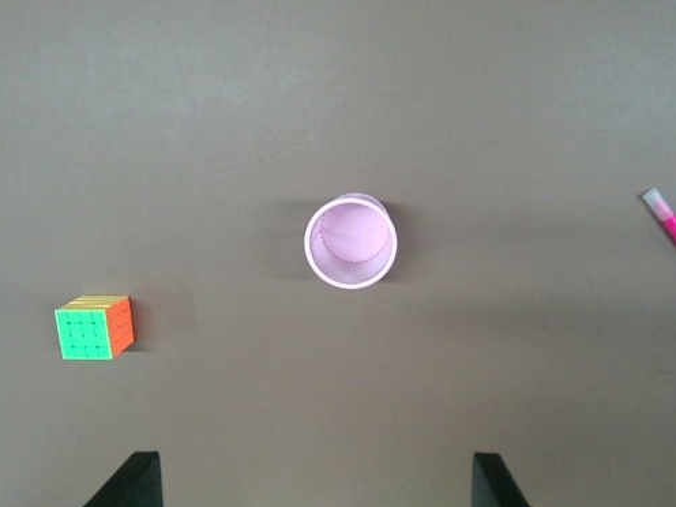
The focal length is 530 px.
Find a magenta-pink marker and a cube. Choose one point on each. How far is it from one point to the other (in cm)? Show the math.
Magenta-pink marker: pixel (675, 226), depth ≈ 57.9 cm
Cube: pixel (93, 323), depth ≈ 59.3 cm
Offset across the image ≈ 65.7 cm
Depth offset = 59.3 - 57.9 = 1.4 cm
Straight-line distance = √(offset across the image² + depth offset²) = √(65.7² + 1.4²) = 65.7 cm
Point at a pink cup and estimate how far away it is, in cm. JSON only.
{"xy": [350, 237], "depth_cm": 60.3}
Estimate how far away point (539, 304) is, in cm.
61.6
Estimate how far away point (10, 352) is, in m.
0.670
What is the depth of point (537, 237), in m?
0.597
